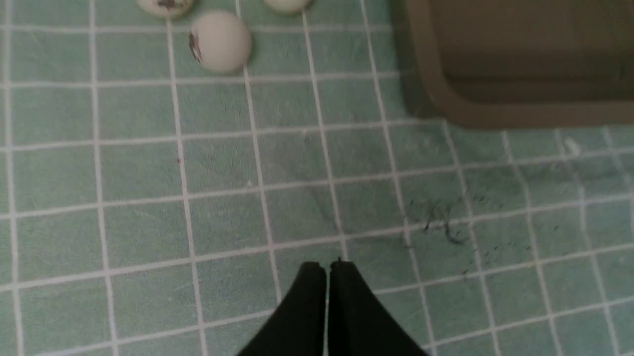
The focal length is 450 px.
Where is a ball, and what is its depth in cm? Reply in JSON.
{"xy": [221, 43], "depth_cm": 27.3}
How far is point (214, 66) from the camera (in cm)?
28.5
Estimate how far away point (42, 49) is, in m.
0.277
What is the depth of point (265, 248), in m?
0.280
